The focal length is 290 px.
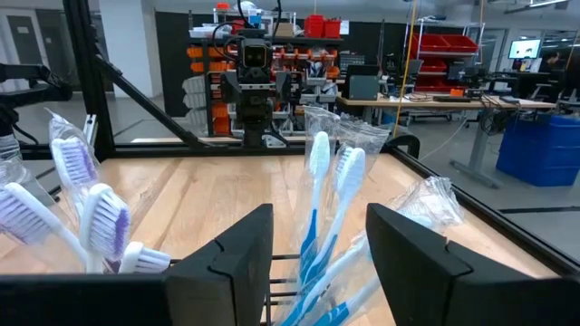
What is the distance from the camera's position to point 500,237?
0.423 meters

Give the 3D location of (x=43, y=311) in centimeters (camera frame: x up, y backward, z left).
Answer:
(-1.8, -3.5, 3.0)

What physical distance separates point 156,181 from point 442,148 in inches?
146.99

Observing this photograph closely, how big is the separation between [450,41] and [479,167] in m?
2.763

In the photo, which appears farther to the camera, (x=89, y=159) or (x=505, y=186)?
(x=505, y=186)

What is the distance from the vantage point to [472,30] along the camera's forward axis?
4.962 m

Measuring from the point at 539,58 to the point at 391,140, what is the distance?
196.82 inches

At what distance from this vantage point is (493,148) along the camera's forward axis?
342.1 centimetres

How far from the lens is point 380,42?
15.718 ft

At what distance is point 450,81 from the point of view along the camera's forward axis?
4.668 meters

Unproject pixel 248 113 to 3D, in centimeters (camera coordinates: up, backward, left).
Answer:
(12.1, -70.5, 10.3)

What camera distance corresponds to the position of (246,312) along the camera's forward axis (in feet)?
0.228

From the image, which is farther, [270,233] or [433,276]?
[270,233]

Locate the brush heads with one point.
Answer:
[325,167]

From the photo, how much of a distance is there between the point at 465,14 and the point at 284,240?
6051mm

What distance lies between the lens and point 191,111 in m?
2.776

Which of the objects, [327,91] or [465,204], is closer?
[465,204]

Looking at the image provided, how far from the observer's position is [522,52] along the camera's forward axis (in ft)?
14.469
